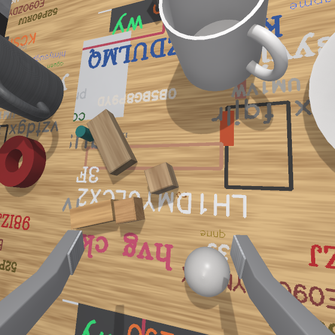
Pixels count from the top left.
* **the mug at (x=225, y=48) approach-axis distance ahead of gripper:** 0.094 meters
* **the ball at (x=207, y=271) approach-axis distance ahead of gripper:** 0.025 meters
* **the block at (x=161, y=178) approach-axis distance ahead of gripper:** 0.091 meters
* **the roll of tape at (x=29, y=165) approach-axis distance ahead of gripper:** 0.161 meters
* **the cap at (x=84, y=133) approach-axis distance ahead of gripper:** 0.154 meters
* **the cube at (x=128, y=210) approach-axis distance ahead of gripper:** 0.085 meters
